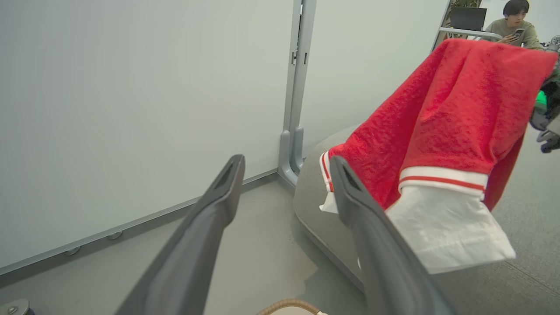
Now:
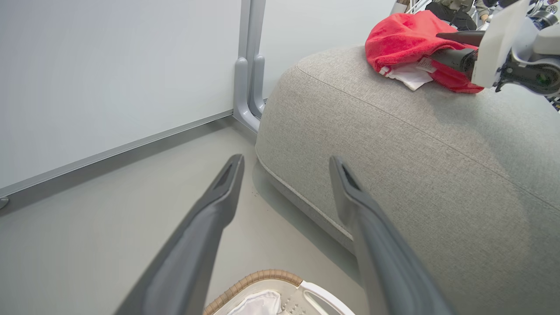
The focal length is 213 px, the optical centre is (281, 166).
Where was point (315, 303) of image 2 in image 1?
out of view
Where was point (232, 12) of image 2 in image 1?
[279, 102]
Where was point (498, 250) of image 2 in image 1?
[475, 302]
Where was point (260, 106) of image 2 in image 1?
[300, 165]
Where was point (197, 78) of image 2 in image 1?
[252, 148]
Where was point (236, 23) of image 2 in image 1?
[281, 109]
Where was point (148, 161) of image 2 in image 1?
hidden
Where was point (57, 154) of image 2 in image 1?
[157, 201]
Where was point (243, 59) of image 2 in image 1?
[286, 131]
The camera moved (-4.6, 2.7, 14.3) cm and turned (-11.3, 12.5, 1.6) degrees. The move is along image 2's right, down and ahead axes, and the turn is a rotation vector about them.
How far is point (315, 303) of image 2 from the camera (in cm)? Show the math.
Same point in image 1: out of view, so can't triangulate
Depth ≈ 29.3 cm
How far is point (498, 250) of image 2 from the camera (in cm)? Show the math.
Same point in image 1: (475, 302)
Lens distortion: too large to triangulate
Depth ≈ 24.6 cm
